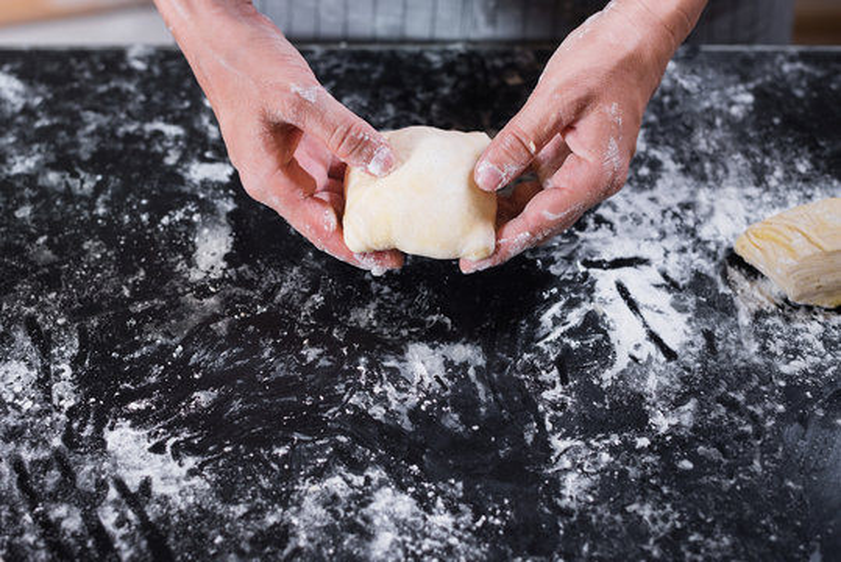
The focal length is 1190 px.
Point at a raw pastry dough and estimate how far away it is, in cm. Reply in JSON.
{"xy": [423, 199], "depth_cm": 76.5}
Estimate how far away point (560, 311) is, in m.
0.826
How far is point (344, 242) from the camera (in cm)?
80.0
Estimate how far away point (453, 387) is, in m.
0.781
